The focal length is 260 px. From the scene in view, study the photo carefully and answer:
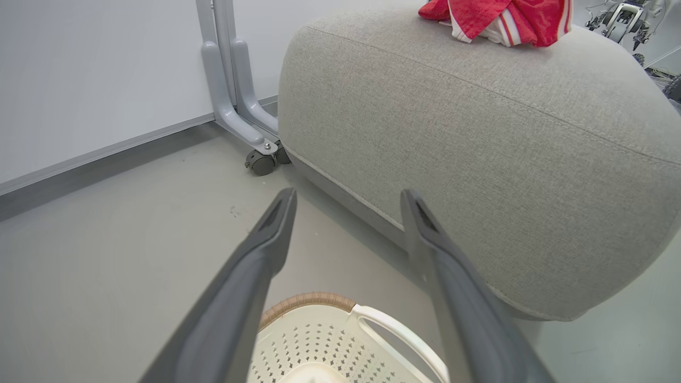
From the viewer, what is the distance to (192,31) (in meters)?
0.51

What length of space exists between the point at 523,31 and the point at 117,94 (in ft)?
2.11

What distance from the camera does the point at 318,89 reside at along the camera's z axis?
15.08 inches

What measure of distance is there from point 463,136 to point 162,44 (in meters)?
0.55

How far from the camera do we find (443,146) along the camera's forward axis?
0.964ft

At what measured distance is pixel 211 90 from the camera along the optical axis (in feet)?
1.94

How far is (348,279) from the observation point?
0.44 metres

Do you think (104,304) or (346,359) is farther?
(104,304)

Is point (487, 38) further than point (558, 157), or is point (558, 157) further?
point (487, 38)

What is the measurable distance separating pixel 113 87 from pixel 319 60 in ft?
1.26

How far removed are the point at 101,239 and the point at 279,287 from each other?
31.7 cm

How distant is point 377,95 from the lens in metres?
0.33

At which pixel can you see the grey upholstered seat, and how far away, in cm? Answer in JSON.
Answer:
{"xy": [478, 160], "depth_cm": 27.6}

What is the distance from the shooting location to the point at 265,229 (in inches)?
3.36

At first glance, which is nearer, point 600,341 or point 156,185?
point 600,341

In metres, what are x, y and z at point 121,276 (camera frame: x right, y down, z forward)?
(-0.336, 0.144, 0.388)

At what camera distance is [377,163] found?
14.22 inches

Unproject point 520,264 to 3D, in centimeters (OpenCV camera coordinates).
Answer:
(20.3, 9.2, 29.1)
